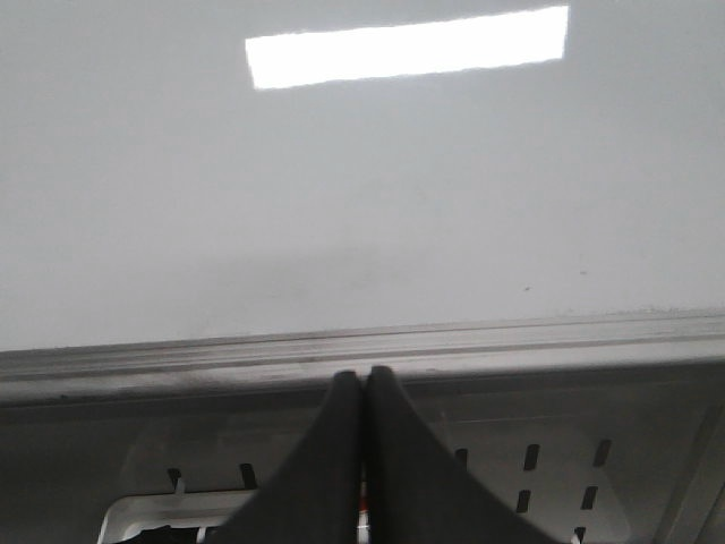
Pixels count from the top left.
How much distance separates the camera from the surface at 528,139? 220 mm.
From where this photo was taken, how far away is the surface at 159,472? 315 mm.
Would you say the surface at 469,499 lies more than 50 mm from where the camera is? Yes.
camera to the surface at 499,487 distance pls 333 mm.
Which is more close to camera, the surface at 242,509 or the surface at 30,141? The surface at 242,509.
Let me check the distance from the surface at 528,139 to the surface at 499,487. 216 mm.
Tell me the distance from the viewpoint to the surface at 90,209. 219 mm.
Distance of the surface at 90,209 relative to the surface at 30,141? 37 mm.
